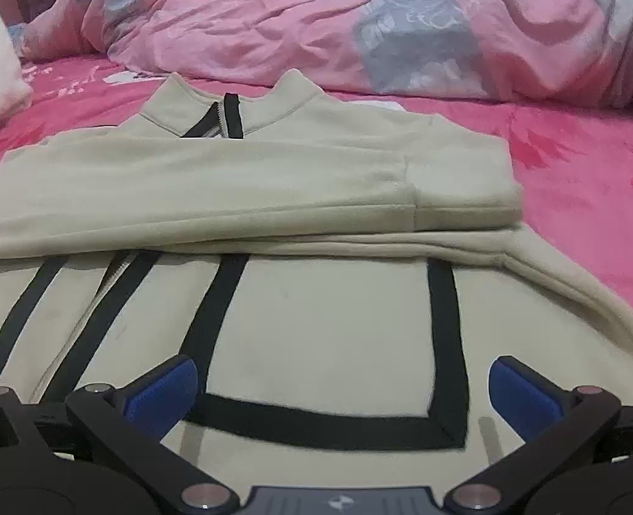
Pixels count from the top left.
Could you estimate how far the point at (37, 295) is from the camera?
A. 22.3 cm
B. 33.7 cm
A. 22.3 cm
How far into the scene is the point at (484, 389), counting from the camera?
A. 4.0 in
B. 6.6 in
B. 6.6 in
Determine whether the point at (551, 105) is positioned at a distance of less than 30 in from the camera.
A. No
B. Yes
B. Yes
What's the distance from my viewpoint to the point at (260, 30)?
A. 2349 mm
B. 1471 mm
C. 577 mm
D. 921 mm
C. 577 mm
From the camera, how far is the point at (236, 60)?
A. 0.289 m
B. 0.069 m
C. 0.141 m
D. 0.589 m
D. 0.589 m
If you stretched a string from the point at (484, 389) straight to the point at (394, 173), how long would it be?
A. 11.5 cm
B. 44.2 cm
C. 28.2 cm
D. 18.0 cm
D. 18.0 cm
